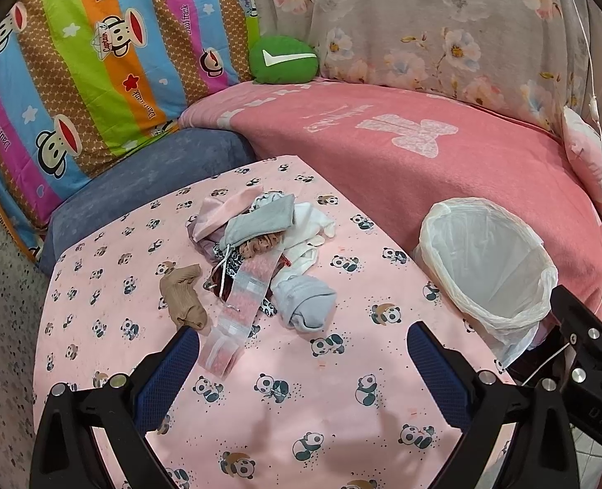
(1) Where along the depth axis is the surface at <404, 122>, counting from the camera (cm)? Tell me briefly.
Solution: Measured from the camera, the surface at <404, 122> is 58.9 cm away.
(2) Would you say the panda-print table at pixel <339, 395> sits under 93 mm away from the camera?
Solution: No.
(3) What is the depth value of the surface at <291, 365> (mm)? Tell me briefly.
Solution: The range from the camera to the surface at <291, 365> is 244 mm.
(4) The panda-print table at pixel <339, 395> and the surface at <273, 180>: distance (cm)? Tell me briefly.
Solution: Going straight from the panda-print table at pixel <339, 395> to the surface at <273, 180> covers 40.5 cm.
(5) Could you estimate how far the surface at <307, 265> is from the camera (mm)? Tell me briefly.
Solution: The camera sees the surface at <307, 265> at a depth of 322 mm.
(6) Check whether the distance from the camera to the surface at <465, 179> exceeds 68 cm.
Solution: No.
